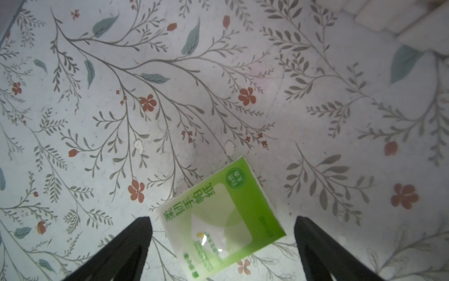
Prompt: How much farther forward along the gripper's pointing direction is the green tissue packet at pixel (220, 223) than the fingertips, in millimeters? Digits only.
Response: 7

